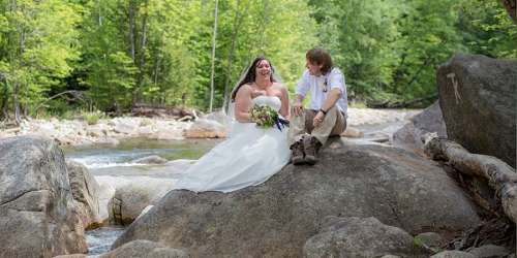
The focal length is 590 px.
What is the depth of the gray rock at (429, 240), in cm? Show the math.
Edges: (414, 240), (445, 240)
Real span ≈ 26.5 cm
Apparent span = 445 - 414 = 31 px
Depth = focal length · real span / apparent span = 590 · 26.5 / 31 = 504.4 cm
